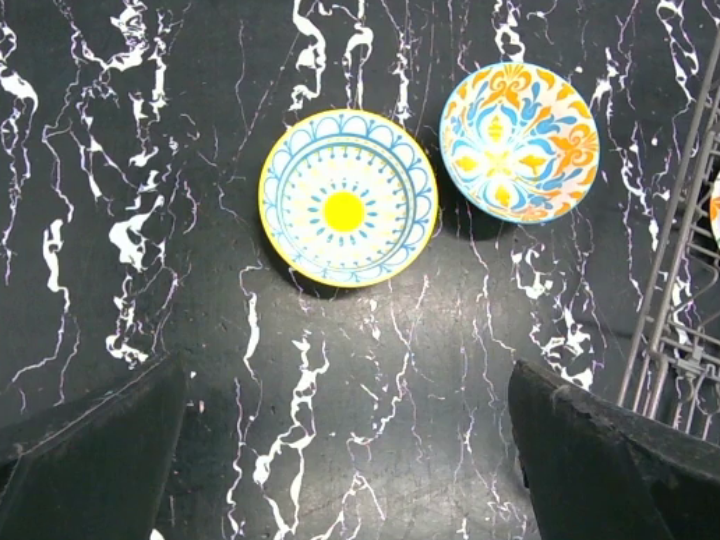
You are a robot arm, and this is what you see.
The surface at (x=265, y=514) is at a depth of 387 mm.
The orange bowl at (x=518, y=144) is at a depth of 446 mm.
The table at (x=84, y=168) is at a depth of 401 mm.
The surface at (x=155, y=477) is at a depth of 124 mm.
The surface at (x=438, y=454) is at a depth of 413 mm.
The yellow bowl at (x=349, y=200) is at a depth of 418 mm.
